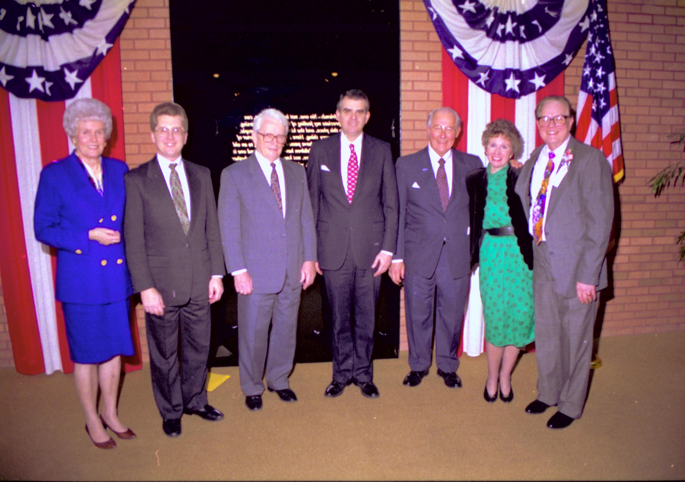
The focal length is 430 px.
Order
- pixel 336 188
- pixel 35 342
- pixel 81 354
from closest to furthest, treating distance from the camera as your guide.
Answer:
pixel 81 354
pixel 336 188
pixel 35 342

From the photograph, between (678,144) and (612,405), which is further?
(678,144)

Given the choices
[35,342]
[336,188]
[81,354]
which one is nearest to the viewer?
[81,354]

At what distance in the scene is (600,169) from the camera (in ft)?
8.11

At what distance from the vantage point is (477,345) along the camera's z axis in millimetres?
3848

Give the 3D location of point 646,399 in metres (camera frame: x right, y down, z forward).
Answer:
(2.14, 1.12, 3.03)

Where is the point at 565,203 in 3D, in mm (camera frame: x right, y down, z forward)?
(1321, -220, 2553)

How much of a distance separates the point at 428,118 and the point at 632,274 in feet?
8.83

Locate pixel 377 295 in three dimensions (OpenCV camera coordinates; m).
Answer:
(0.25, 0.39, 3.08)

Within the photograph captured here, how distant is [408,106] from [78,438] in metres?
3.38

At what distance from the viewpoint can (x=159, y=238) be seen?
2463mm

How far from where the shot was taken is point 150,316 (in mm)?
2537

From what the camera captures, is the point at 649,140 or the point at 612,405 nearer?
the point at 612,405

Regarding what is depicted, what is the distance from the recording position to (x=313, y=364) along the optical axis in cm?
374

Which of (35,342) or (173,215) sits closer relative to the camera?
(173,215)

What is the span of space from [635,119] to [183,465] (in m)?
4.62

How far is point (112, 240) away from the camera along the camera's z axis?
91.1 inches

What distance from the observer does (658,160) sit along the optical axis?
4090mm

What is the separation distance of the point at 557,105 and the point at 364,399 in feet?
7.55

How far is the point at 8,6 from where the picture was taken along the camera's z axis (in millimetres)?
3162

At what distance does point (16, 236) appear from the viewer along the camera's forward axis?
3.45 m

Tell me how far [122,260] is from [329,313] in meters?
1.79

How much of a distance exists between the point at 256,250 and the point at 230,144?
3.88 feet
